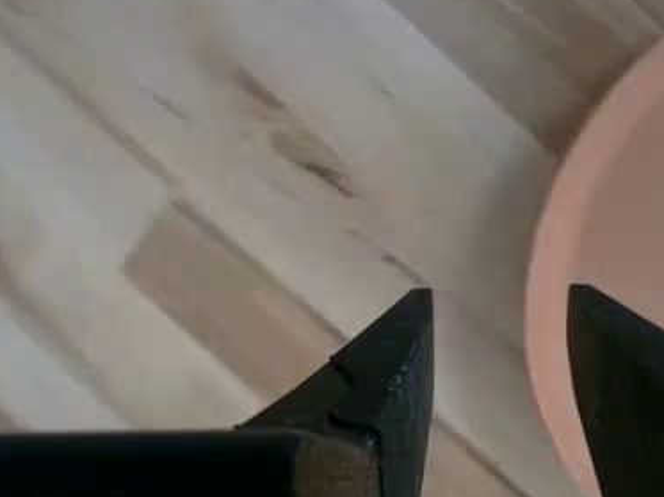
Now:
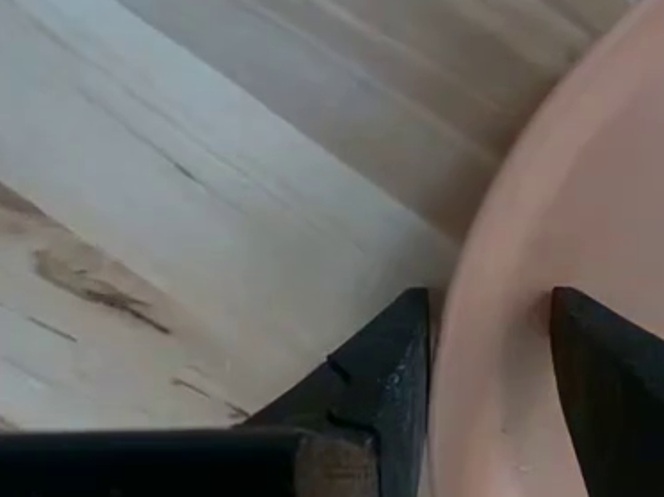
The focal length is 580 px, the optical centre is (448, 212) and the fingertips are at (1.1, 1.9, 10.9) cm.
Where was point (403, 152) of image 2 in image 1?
[525, 91]
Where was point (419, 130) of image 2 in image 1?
[538, 78]
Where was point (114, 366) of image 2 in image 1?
[311, 215]
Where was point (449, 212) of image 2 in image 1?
[553, 139]
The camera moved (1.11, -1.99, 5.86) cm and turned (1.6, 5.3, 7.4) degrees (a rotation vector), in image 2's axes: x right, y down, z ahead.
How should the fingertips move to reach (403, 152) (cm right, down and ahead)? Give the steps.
In image 1: (525, 91)
Lens distortion: small
With the camera's turn undone = (525, 91) rotated by (-1.6, -5.3, -7.4) degrees = (456, 103)
Parallax in x = 456 − 403 = 53 px
Pixels from centre = 456 − 448 = 8 px
Depth = (focal length × move right − pixels from centre × move ahead) ÷ parallax = (580 × 1.11 − 8 × 5.86) ÷ 53 = (643.8 − 46.88) ÷ 53 = 596.92 ÷ 53 = 11.3 cm
Right of the camera = (x − centre x) × depth ÷ focal length = (403 − 448) × 11.3 ÷ 580 = -0.9 cm
Down from the camera = (y − centre y) × depth ÷ focal length = (152 − 212) × 11.3 ÷ 580 = -1.2 cm
From the fingertips = (right, down, depth) − fingertips = (-0.9, -1.2, 11.3) − (1.1, 1.9, 10.9) = (-2.0, -3.1, 0.4) cm
Between the fingers? no
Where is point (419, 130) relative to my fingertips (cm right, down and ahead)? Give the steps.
In image 1: (538, 78)
Lens distortion: small
With the camera's turn undone = (538, 78) rotated by (-1.6, -5.3, -7.4) degrees = (467, 89)
Parallax in x = 467 − 419 = 48 px
Pixels from centre = 467 − 448 = 19 px
Depth = (focal length × move right − pixels from centre × move ahead) ÷ parallax = (580 × 1.11 − 19 × 5.86) ÷ 48 = (643.8 − 111.34) ÷ 48 = 532.46 ÷ 48 = 11.1 cm
Right of the camera = (x − centre x) × depth ÷ focal length = (419 − 448) × 11.1 ÷ 580 = -0.6 cm
Down from the camera = (y − centre y) × depth ÷ focal length = (130 − 212) × 11.1 ÷ 580 = -1.6 cm
From the fingertips = (right, down, depth) − fingertips = (-0.6, -1.6, 11.1) − (1.1, 1.9, 10.9) = (-1.7, -3.5, 0.2) cm
Between the fingers? no
